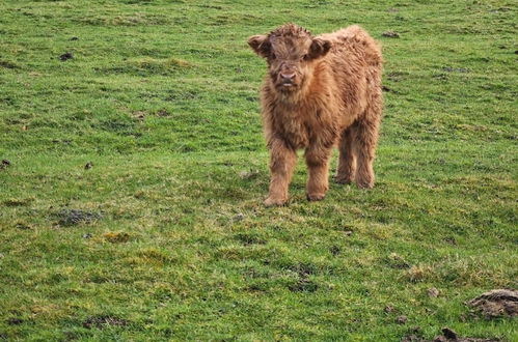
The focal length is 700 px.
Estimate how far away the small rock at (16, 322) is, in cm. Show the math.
Opposite edges: (7, 321), (23, 321)
Physical size ≈ 15.8 cm
Size in the image = 23 − 7 = 16 px
Distance = focal length × physical size / size in the image = 700 × 15.8 / 16 = 691.2 cm
